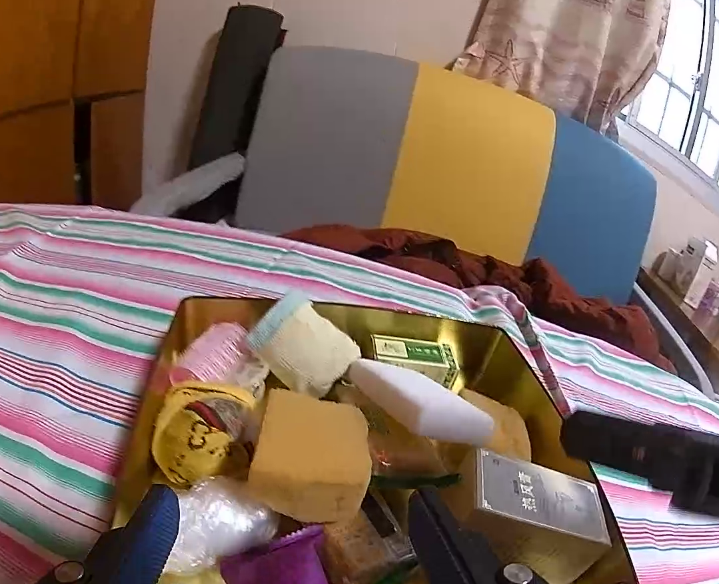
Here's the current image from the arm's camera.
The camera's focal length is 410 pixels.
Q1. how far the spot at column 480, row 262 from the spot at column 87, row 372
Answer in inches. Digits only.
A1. 34.2

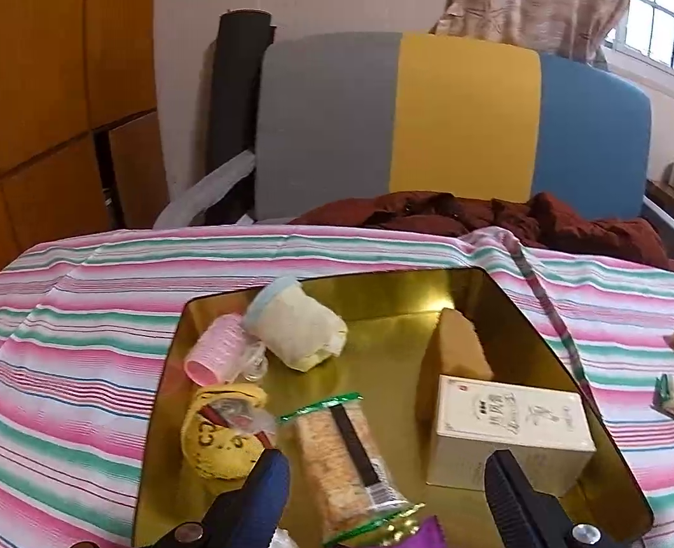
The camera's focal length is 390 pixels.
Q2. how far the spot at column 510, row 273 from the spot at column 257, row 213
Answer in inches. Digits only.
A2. 32.6

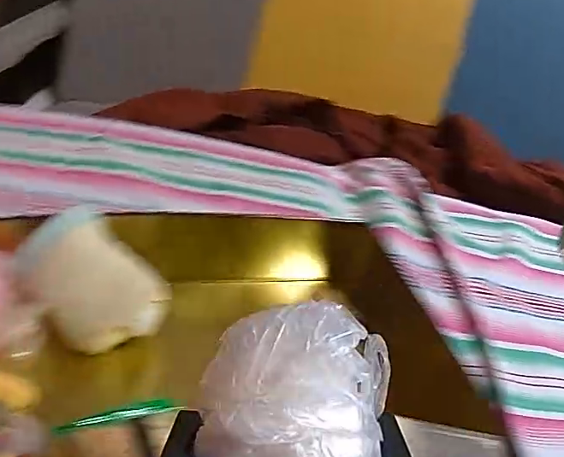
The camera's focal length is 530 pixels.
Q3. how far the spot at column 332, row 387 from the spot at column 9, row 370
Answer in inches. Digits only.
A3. 8.3

